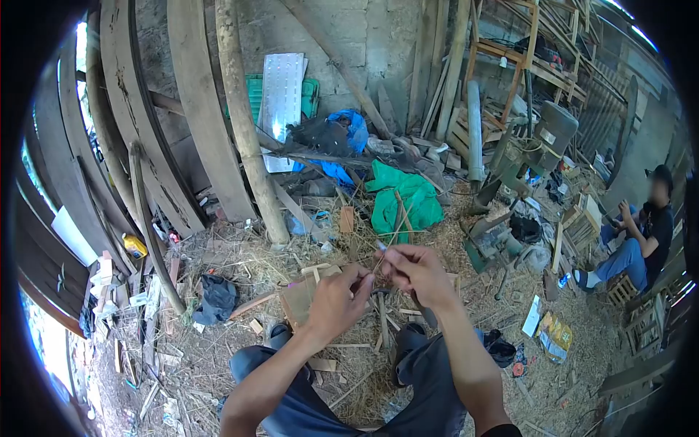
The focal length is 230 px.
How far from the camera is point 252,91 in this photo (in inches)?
38.81

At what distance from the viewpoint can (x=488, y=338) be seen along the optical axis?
2.078 ft

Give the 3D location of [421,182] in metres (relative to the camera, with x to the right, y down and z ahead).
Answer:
(0.291, -0.194, 0.992)

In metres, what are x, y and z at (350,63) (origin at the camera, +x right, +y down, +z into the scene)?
(-0.049, -0.989, 1.120)

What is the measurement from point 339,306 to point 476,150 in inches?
46.74

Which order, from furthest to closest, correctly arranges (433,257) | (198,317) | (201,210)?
(201,210) → (198,317) → (433,257)

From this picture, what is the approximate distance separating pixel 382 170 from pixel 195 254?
1.017m

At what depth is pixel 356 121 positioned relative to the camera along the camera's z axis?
124.3cm

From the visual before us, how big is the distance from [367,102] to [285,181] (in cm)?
64.8

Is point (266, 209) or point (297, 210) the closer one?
point (266, 209)

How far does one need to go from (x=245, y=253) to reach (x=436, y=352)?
0.838 m

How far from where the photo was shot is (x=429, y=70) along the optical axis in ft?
3.978

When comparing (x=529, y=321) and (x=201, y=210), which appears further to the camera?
(x=201, y=210)

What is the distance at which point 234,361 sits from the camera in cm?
30.2

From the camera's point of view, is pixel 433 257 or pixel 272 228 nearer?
pixel 433 257

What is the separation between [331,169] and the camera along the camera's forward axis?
1.050 metres

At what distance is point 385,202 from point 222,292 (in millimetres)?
799

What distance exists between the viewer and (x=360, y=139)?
3.854ft

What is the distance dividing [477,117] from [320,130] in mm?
937

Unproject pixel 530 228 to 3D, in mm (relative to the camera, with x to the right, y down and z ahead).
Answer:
(860, 17, 876)

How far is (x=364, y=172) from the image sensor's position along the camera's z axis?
1.094m

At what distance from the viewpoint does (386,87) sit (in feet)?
4.188

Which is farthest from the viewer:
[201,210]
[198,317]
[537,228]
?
[201,210]
